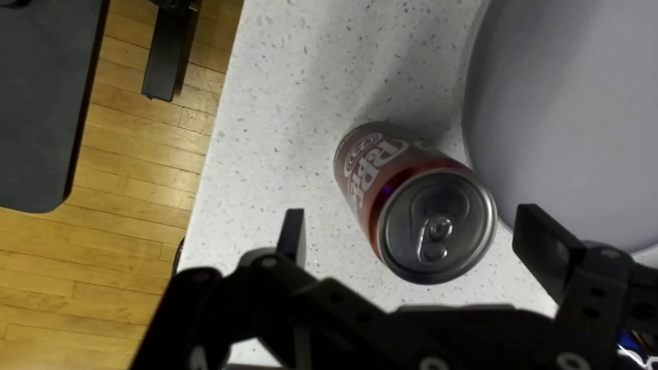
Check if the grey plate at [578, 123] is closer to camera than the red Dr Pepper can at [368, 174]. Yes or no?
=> No.
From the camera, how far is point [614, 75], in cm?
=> 26.5cm.
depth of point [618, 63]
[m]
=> 0.263m.
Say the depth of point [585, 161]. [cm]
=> 28.2cm.
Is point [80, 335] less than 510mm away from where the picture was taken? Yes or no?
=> No.
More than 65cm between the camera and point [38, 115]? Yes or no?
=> No.
